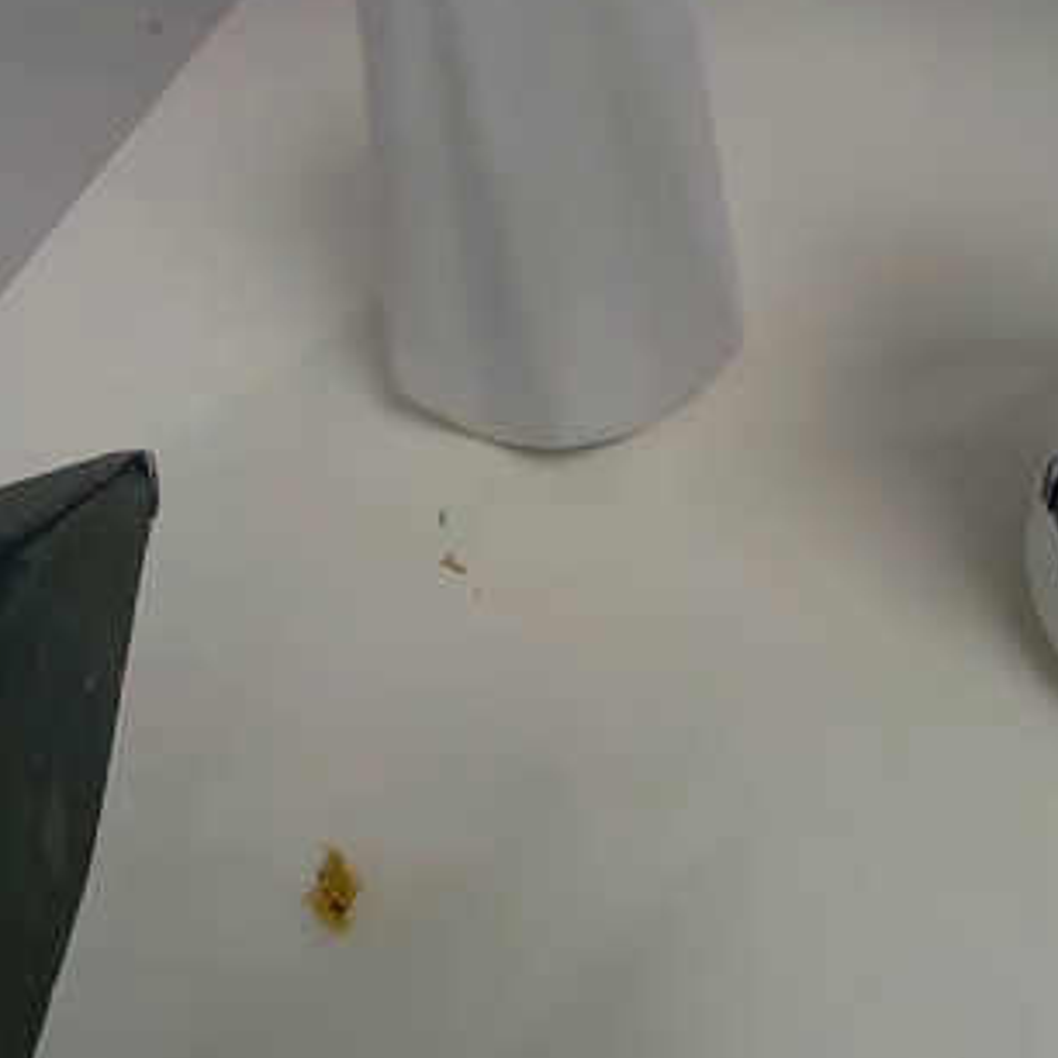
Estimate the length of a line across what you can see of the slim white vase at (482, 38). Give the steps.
Physical size ≈ 5.7 cm
Endpoints: (365, 52), (688, 16)
Apparent size = √((688 - 365)² + (52 - 16)²) = 325 px
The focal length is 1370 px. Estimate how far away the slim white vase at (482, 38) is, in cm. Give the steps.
Distance from the camera = focal length · physical size / apparent size = 1370 · 5.7 / 325 = 24.0 cm
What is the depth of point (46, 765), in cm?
7.9
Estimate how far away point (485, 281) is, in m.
0.266
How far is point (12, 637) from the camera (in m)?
0.074
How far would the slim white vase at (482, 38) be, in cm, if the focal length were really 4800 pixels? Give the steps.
Distance from the camera = focal length · physical size / apparent size = 4800 · 5.7 / 325 = 84.2 cm
